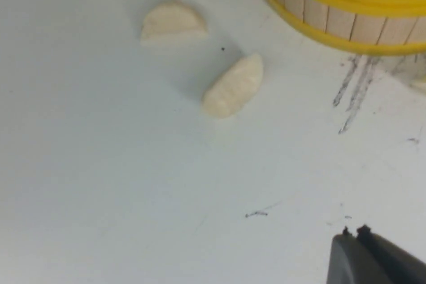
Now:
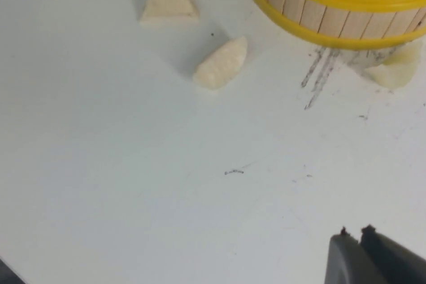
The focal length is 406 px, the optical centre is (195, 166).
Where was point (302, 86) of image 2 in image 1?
[335, 104]
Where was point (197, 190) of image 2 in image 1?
[215, 238]
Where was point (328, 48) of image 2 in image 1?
[364, 55]
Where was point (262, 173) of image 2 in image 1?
[289, 216]
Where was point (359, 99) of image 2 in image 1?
[406, 118]
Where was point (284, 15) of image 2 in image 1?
[305, 23]
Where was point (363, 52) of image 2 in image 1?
[411, 56]
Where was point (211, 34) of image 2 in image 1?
[221, 48]
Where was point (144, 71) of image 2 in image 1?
[149, 99]
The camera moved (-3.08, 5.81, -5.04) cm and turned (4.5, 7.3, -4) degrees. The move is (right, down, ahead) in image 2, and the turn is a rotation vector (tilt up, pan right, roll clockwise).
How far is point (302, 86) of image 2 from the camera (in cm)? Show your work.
Same point in image 1: (335, 104)
Lens distortion: small
With the camera's turn undone = (335, 104) rotated by (-4.5, -7.3, 4) degrees = (281, 146)
Disparity in y = 146 - 86 = 60 px
Pixels from centre = 146 - 166 = -20 px
Depth = (focal length * move down - pixels from centre * move ahead) / disparity = (406 * 5.81 - (-20) * (-5.04)) / 60 = (2358.86 - 100.8) / 60 = 2258.06 / 60 = 37.6 cm
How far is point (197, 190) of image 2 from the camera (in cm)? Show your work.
Same point in image 1: (215, 238)
Lens distortion: small
With the camera's turn undone = (215, 238) rotated by (-4.5, -7.3, 4) degrees = (157, 271)
Disparity in y = 271 - 190 = 81 px
Pixels from centre = 271 - 166 = 105 px
Depth = (focal length * move down - pixels from centre * move ahead) / disparity = (406 * 5.81 - 105 * (-5.04)) / 81 = (2358.86 - (-529.2)) / 81 = 2888.06 / 81 = 35.7 cm
